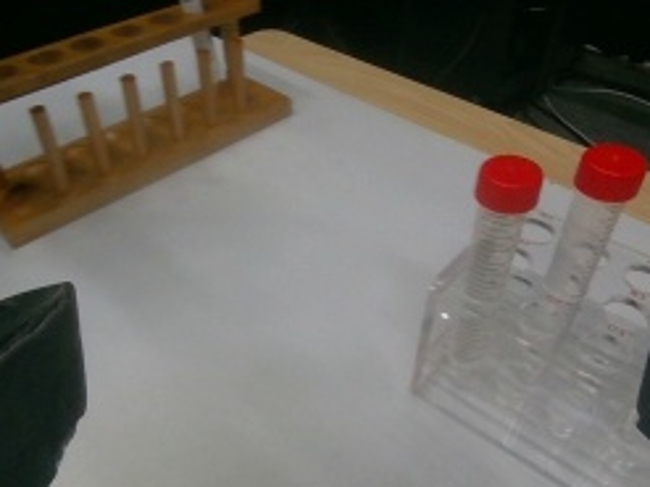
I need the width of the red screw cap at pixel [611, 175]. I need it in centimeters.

approximately 2 cm

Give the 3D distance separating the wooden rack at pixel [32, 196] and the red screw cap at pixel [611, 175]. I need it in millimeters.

approximately 332 mm

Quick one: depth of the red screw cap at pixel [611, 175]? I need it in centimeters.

approximately 19 cm

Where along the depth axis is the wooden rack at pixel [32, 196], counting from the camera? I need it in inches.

approximately 15 in

